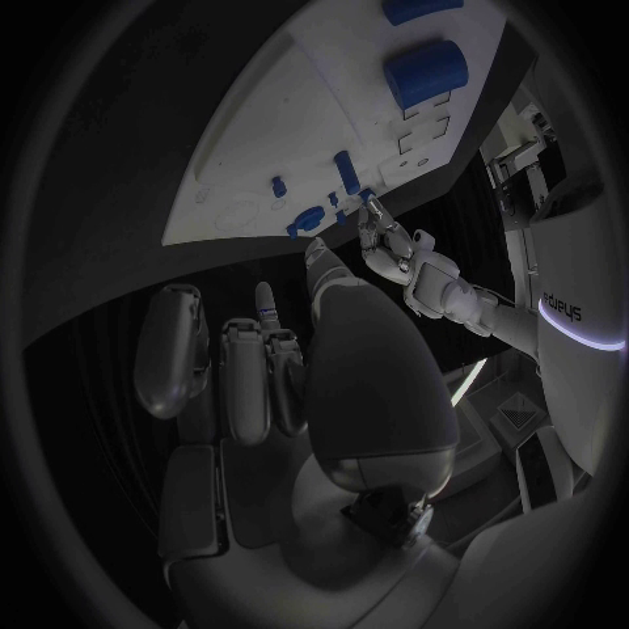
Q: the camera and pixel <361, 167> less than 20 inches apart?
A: yes
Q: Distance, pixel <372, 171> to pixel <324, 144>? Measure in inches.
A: about 5.7 inches
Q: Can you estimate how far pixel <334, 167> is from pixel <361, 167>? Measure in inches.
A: about 2.7 inches
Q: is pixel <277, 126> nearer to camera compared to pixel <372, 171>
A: yes
